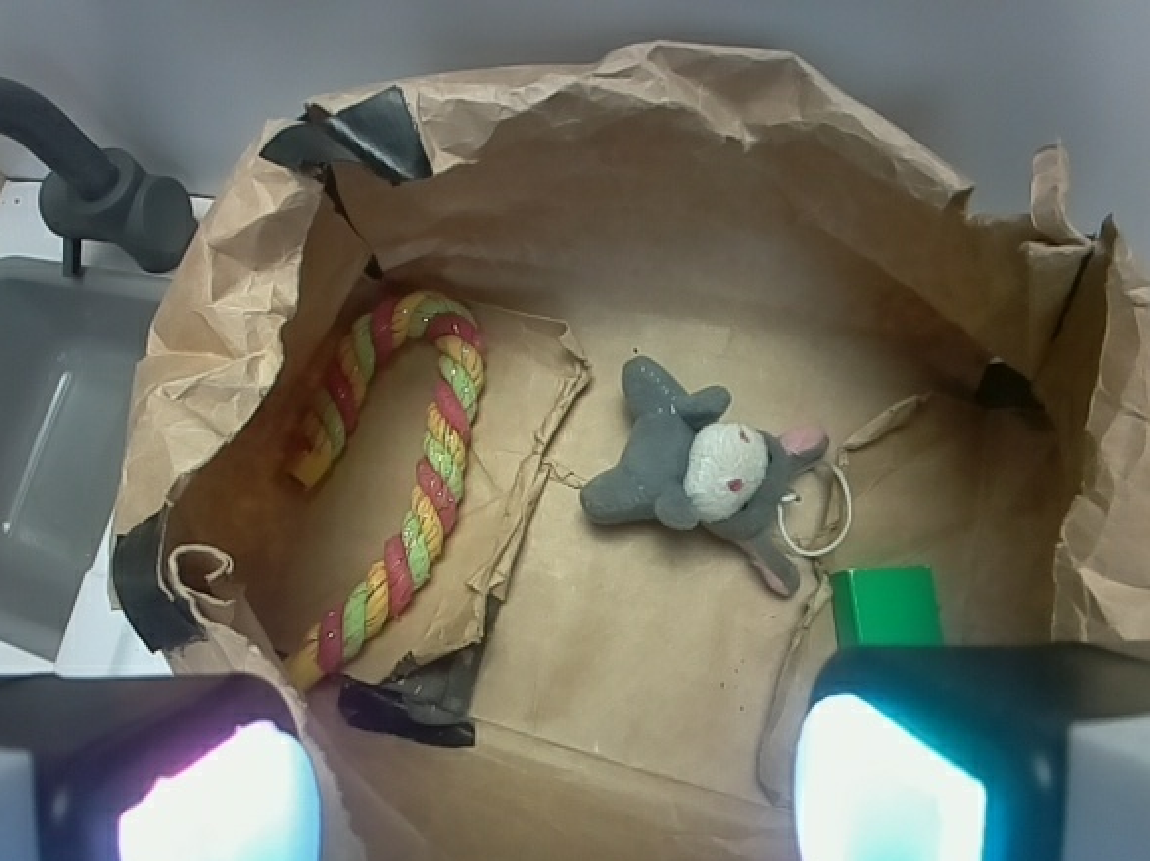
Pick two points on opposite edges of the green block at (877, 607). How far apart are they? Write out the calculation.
Real span: about 3.2 cm
Edges: (834, 609), (937, 605)
Span in pixels = sqrt((937 - 834)^2 + (609 - 605)^2) = 103 px
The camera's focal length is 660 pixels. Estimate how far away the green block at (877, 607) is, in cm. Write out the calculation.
Depth = focal length * real span / span in pixels = 660 * 3.2 / 103 = 20.5 cm
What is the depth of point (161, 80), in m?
0.257
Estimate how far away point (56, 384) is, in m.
0.401
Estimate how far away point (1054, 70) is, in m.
0.164
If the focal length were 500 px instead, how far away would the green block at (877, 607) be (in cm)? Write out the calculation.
Depth = focal length * real span / span in pixels = 500 * 3.2 / 103 = 15.5 cm
